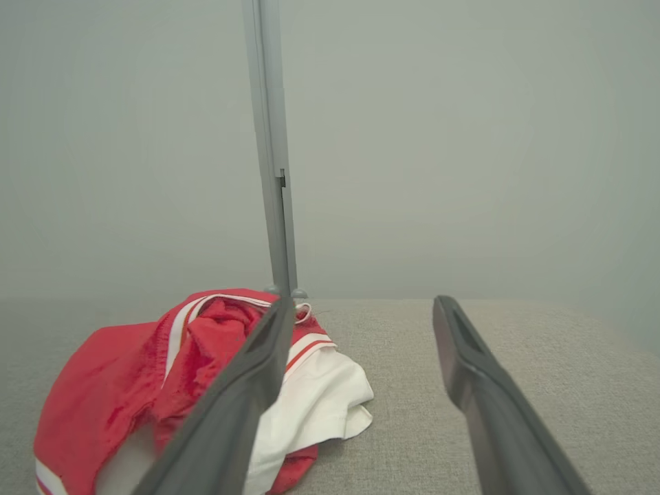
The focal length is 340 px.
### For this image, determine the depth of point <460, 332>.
8.6 centimeters

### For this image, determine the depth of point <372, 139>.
64.4 centimeters

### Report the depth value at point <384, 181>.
66.3 centimeters

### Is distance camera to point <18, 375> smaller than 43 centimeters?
Yes

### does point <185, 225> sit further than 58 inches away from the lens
No

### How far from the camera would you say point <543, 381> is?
27.6 centimeters

